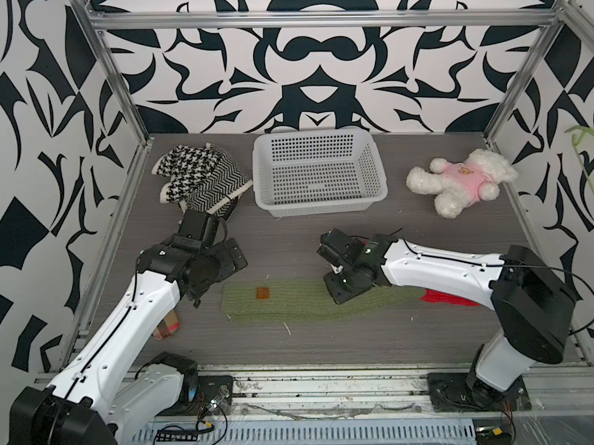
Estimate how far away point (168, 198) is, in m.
0.952
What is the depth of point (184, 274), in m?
0.561
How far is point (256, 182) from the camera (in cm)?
97.1
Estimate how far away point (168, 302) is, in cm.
53.1
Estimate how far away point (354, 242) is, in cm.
69.1
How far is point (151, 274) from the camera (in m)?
0.538
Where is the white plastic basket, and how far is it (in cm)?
(294, 175), 111.3 cm
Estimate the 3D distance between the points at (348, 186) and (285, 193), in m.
0.187
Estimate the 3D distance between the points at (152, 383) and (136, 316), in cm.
17.6
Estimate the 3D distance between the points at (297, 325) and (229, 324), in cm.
15.7
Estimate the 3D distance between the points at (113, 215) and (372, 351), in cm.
81.1
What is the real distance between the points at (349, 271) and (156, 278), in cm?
34.9
